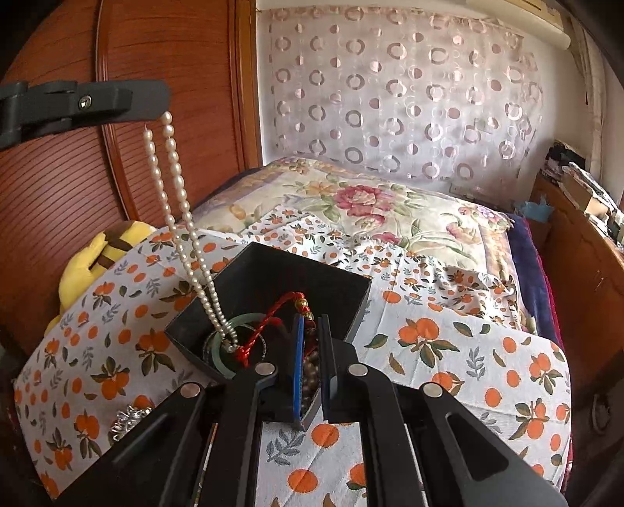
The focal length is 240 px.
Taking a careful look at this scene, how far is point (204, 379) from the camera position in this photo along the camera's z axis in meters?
0.183

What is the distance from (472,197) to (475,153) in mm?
367

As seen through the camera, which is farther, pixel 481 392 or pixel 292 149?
pixel 292 149

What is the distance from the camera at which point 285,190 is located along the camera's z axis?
1.041 m

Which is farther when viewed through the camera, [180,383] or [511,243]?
[511,243]

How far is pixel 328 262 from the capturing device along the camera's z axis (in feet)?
2.191

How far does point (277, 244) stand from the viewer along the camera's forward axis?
0.654 meters

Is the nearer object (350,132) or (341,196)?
(341,196)

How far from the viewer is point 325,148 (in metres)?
1.907

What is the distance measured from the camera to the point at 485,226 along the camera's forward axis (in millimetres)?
868

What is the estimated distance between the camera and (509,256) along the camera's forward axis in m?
0.729

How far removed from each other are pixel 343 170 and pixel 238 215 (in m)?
0.714

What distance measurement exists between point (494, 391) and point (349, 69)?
80.01 inches

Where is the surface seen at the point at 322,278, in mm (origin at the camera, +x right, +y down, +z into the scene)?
(10, 14, 214)

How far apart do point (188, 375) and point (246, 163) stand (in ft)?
4.228

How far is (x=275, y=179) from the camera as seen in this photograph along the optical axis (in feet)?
3.660

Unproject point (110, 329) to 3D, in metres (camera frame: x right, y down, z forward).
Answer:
(-0.249, 0.083, 0.213)

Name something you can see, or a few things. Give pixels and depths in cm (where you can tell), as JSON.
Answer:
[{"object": "green bangle", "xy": [220, 347]}, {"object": "silver ornament", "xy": [129, 417]}, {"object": "black box", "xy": [273, 273], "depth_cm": 23.9}, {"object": "necklace", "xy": [190, 216]}, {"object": "yellow plush toy", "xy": [94, 257]}, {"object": "red cord bracelet", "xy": [265, 320]}]
